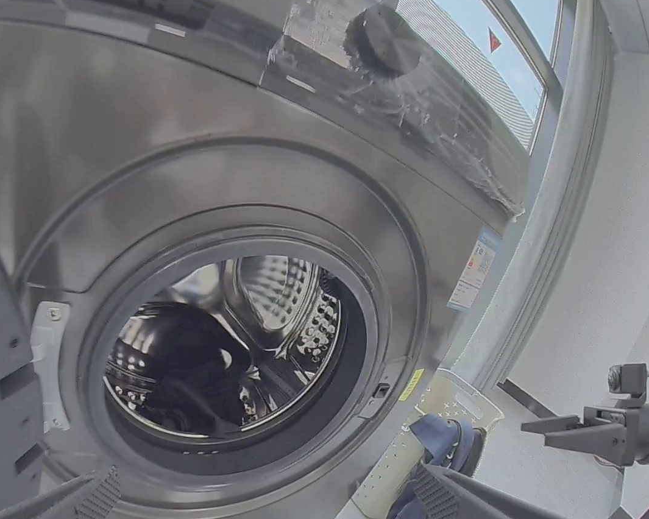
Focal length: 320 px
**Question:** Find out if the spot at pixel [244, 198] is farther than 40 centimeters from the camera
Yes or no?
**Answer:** No

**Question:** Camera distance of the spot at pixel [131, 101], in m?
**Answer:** About 0.167 meters from the camera.

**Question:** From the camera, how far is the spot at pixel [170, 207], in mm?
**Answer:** It's about 207 millimeters away.

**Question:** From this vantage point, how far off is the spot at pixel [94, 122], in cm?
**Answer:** About 16.0 centimeters from the camera.

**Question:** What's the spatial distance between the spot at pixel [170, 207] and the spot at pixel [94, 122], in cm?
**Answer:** Approximately 7.7 centimeters.

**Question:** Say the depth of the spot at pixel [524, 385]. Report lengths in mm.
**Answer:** Looks like 2092 millimeters.

